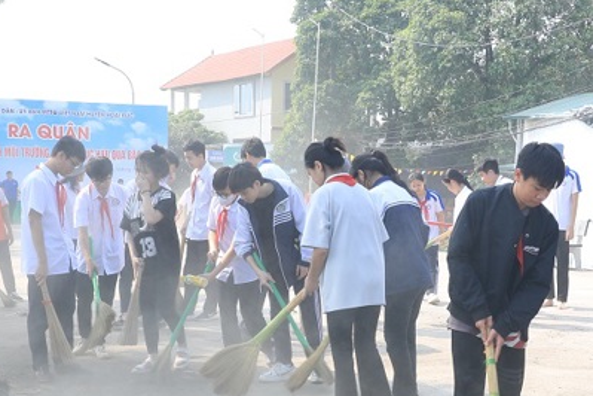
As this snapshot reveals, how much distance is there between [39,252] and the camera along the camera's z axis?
8037 millimetres

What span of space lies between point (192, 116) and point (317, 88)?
17.1 meters

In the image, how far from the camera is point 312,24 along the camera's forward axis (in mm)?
40056

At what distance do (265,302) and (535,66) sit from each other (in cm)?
2410

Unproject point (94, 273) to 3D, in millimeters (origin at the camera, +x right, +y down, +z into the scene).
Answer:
(-1719, 654, 8818)

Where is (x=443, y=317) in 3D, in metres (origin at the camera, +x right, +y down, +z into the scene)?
(1.79, 1.45, 12.00)

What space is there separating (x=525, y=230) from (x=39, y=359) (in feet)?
15.7

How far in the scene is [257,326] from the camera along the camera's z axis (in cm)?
845

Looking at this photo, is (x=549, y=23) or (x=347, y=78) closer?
(x=549, y=23)

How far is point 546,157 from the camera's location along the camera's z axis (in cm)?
459

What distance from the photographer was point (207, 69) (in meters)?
62.7

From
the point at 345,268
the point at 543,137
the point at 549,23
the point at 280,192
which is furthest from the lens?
the point at 549,23

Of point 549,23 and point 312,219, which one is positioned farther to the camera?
point 549,23

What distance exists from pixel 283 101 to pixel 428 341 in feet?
145

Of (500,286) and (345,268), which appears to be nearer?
(500,286)

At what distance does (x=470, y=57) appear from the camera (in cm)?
3173

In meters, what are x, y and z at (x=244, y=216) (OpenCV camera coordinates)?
(-0.42, 0.16, 8.29)

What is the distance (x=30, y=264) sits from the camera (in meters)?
8.07

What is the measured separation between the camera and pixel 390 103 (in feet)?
125

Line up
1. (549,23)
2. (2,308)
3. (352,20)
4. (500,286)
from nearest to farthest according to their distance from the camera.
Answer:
(500,286) < (2,308) < (549,23) < (352,20)

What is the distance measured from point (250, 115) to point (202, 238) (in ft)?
150

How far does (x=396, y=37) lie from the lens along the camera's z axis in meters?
34.5

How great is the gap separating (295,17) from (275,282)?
112 ft
